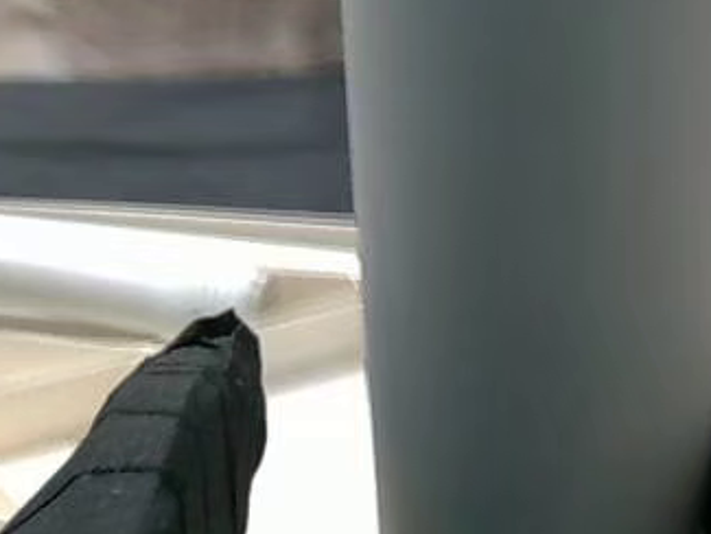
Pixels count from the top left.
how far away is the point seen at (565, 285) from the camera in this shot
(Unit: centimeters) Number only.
6.5
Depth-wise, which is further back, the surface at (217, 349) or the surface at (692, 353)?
surface at (217, 349)
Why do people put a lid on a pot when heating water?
A lid keeps the heat and steam in, so the water boils sooner.
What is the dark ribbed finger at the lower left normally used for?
Gripping and holding things
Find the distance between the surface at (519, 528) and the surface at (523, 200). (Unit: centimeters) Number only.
3.0
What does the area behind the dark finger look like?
Very bright, white and beige
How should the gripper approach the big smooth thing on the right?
Move in slowly and make gentle contact, as it's very close to the camera and it's hard to tell what it is.
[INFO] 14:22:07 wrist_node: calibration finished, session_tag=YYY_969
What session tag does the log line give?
The session tag is YYY_969.
